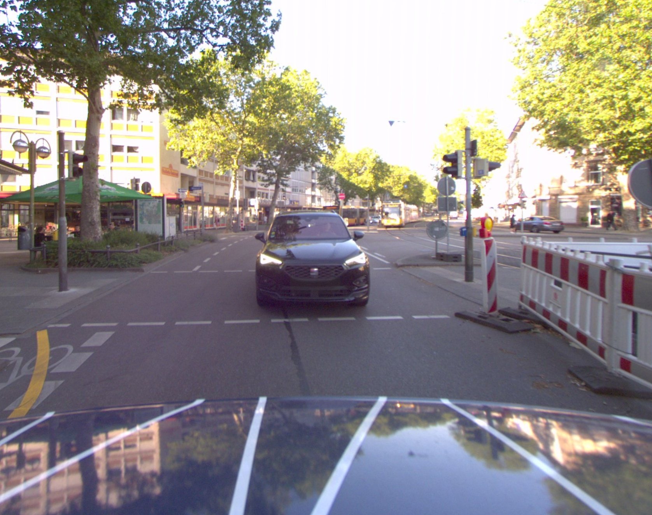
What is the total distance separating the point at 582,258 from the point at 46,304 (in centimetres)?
899

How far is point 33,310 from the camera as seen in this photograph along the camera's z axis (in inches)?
229

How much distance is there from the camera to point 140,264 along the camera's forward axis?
31.8 feet

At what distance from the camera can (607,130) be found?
27760 millimetres

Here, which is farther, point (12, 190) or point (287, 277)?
point (12, 190)

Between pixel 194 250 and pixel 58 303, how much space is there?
9.31 metres

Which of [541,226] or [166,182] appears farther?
[541,226]

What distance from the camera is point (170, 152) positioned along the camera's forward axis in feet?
102

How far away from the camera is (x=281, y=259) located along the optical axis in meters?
5.69

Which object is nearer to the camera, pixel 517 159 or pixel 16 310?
pixel 16 310

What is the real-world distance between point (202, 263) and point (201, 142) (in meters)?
19.8

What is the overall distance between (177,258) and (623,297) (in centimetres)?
1231

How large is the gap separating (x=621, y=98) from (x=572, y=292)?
98.5 feet

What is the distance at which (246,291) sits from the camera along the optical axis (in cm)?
778

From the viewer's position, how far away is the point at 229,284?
8.49 meters

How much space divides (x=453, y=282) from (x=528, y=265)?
352cm

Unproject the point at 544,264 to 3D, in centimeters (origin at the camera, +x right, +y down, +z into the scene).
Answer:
(261, 6, 497)

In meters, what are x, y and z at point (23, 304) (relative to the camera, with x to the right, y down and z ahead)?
(-5.95, 0.96, 6.11)

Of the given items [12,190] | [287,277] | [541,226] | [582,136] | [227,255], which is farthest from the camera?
[541,226]

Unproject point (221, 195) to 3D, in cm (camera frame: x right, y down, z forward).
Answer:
(-1420, -815, 4484)

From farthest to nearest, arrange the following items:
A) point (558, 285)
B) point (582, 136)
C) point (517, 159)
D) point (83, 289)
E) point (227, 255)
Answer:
point (517, 159), point (582, 136), point (227, 255), point (83, 289), point (558, 285)

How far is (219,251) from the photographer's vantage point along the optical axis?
51.3ft

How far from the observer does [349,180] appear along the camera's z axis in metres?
71.5
